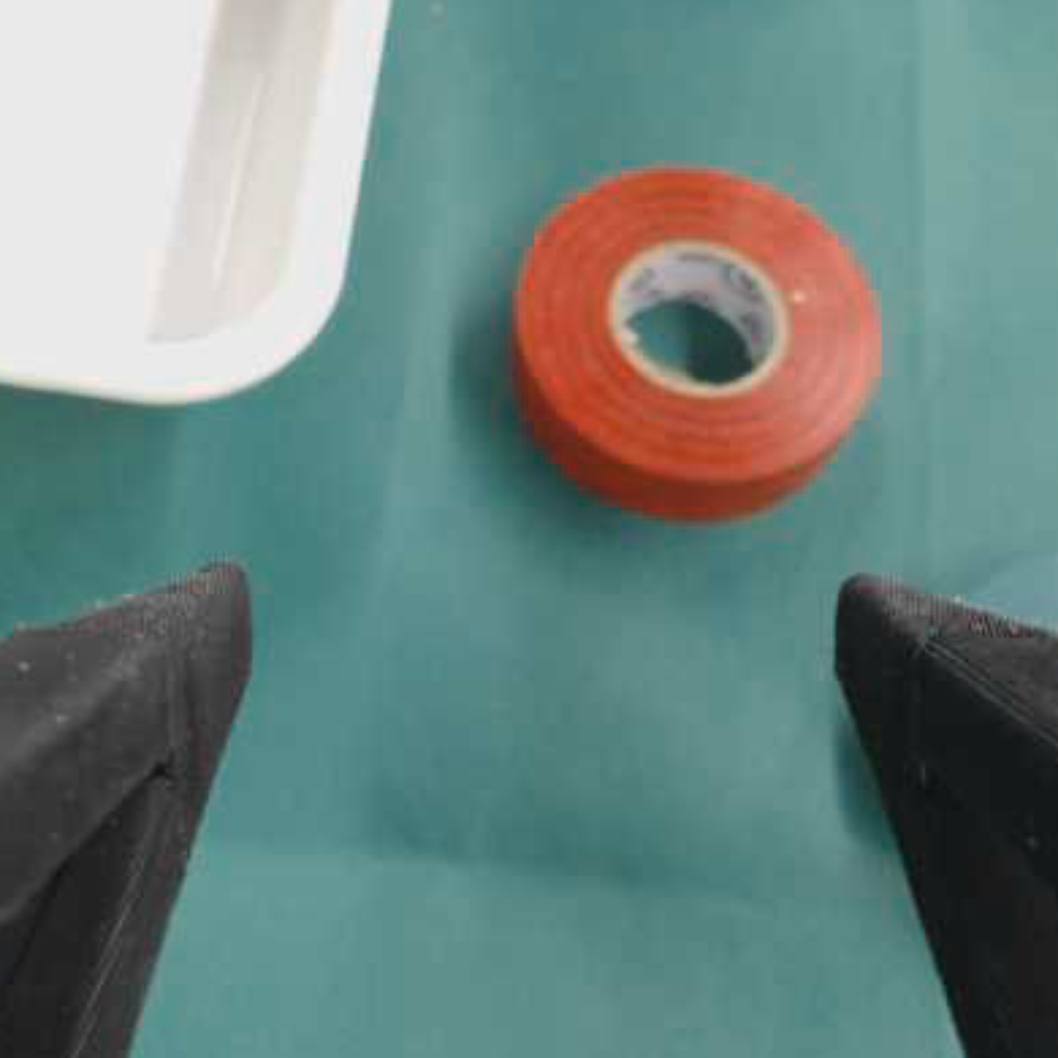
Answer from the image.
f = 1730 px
### For my lab report, what is the width of the red roll @ <663, 443> in centimeters?
7.2 cm

### How far away from the viewer does the red roll @ <663, 443> sit in centimeters?
32.5 cm

